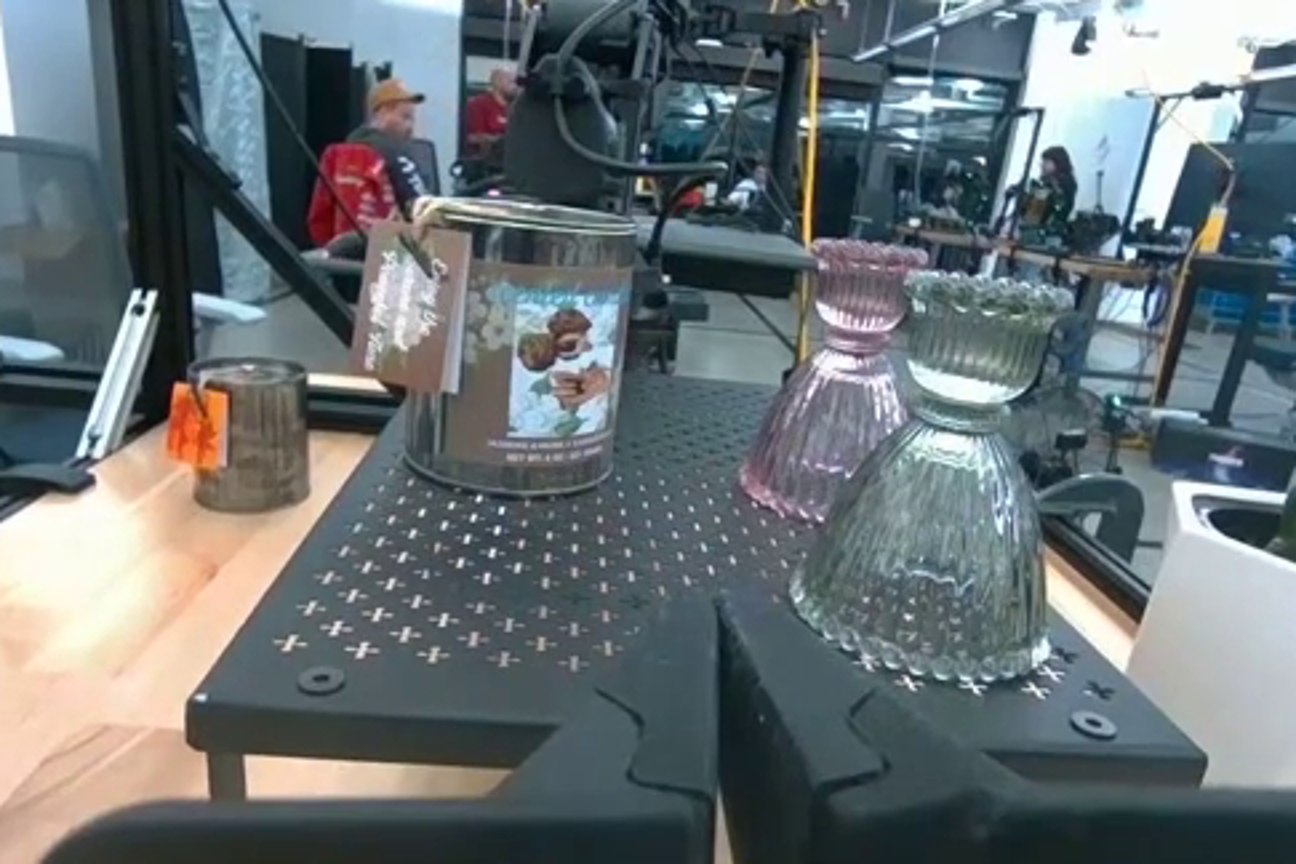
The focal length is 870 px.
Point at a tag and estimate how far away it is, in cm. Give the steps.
Location: (196, 412)
Edge pixels: (198, 393), (198, 468)
Apparent size = 468 - 393 = 75 px
True size ≈ 5.0 cm
Distance = focal length × true size / apparent size = 870 × 5.0 / 75 = 58.0 cm
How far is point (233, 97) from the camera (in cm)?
479.5
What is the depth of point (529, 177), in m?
0.490
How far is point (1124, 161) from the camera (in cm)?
442.0
